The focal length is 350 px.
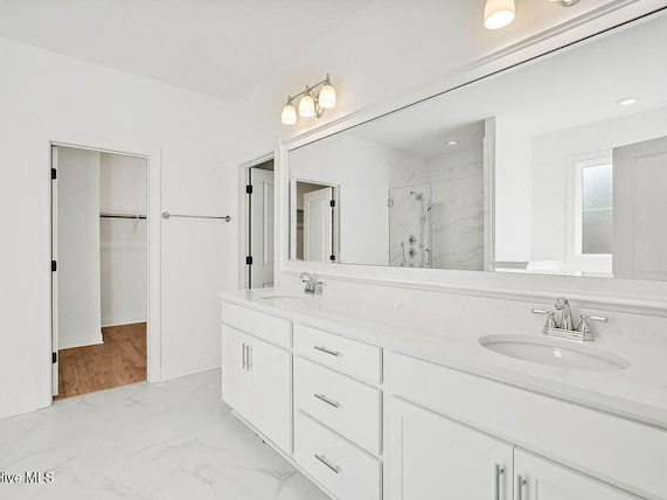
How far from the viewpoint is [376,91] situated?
6.49ft

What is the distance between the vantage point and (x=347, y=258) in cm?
224

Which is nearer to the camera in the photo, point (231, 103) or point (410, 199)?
point (410, 199)

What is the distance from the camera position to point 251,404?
2053 mm

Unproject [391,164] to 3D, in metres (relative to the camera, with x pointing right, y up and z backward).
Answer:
(0.33, 0.48, -1.98)

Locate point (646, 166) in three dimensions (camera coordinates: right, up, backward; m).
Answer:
(1.03, 0.28, -1.19)

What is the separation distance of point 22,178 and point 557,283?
11.0 ft

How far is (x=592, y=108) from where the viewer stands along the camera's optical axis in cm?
128

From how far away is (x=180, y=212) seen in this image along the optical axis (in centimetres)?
320

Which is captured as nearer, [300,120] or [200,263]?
[300,120]

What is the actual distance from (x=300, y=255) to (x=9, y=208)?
82.6 inches

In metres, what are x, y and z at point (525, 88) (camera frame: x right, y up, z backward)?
(0.76, 0.65, -1.43)

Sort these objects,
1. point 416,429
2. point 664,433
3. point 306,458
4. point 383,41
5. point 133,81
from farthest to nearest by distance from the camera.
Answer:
point 133,81 > point 383,41 > point 306,458 > point 416,429 > point 664,433

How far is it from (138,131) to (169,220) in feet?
2.63

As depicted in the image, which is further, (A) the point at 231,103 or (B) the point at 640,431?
(A) the point at 231,103

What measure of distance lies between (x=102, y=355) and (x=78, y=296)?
0.84 metres

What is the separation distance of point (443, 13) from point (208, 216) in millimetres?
2583

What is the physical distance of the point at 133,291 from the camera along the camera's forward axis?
16.1 ft

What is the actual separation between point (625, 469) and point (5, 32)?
12.4 feet

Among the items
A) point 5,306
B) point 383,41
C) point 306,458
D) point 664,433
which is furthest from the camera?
point 5,306

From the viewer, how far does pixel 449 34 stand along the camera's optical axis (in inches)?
63.7

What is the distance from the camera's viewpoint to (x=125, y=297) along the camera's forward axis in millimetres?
4851

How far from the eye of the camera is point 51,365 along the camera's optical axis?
2.58m
